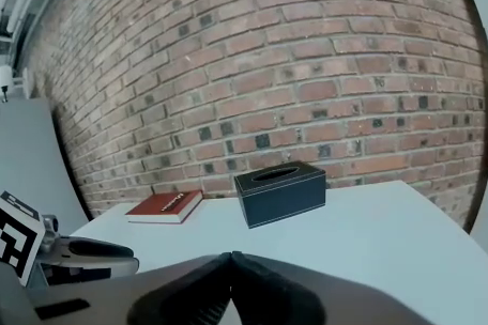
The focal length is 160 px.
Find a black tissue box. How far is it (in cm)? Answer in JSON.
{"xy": [275, 194], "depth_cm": 33.3}
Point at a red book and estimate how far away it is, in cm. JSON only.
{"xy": [164, 206], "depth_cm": 48.8}
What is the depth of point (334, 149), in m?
0.41
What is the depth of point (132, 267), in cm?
16.8
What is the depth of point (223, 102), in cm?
45.2
